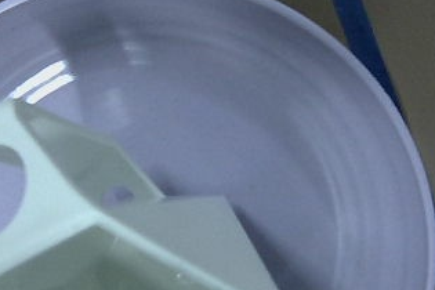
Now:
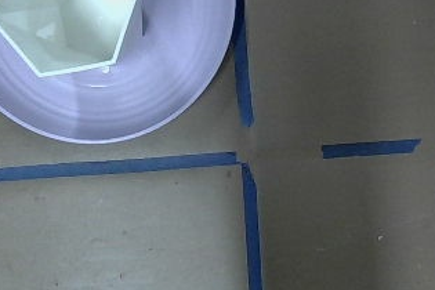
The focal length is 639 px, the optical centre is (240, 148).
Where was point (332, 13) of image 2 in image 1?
out of view
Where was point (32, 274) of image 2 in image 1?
out of view
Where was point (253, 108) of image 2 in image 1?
out of view
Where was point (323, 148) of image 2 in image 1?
out of view
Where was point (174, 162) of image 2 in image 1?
out of view
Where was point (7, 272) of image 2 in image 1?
out of view
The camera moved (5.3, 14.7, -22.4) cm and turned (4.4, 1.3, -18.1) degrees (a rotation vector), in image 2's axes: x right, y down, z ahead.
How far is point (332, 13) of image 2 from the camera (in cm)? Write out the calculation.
Match in image 1: out of view, so can't triangulate
Estimated depth ~ 46.9 cm
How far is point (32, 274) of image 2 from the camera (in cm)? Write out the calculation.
Match in image 1: out of view, so can't triangulate
Estimated depth ~ 48.6 cm
